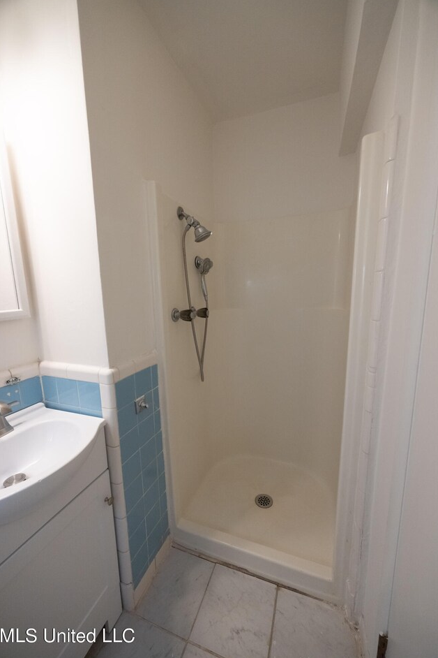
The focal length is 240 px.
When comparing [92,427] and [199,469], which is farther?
[199,469]

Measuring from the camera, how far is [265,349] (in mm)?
1705

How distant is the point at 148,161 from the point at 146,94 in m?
0.27

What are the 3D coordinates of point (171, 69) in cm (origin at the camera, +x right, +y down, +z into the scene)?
(-23, -128, 121)

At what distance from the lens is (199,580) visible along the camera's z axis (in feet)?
3.53

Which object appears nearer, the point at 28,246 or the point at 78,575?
the point at 78,575

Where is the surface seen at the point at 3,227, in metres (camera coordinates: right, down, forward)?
(-0.78, -0.36, 0.87)

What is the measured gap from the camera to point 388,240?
673 millimetres

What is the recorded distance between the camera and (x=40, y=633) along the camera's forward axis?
64 centimetres

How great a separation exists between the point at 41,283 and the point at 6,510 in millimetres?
735

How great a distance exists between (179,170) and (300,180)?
2.52 feet

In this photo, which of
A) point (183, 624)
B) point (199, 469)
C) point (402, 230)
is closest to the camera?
point (402, 230)

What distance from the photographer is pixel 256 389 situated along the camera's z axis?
1.76 metres

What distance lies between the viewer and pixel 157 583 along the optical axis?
3.53 feet

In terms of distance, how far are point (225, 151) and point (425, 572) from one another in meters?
2.16

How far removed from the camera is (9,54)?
0.82 metres

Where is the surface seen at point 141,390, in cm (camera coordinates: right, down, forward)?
(-32, 26, 101)

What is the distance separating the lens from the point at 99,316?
2.79ft

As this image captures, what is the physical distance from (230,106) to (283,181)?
557mm

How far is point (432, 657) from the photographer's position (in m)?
0.57

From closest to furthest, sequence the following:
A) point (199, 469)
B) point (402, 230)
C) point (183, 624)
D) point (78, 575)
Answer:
point (402, 230) < point (78, 575) < point (183, 624) < point (199, 469)

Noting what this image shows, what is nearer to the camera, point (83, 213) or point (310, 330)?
point (83, 213)

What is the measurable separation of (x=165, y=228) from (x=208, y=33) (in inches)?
34.6
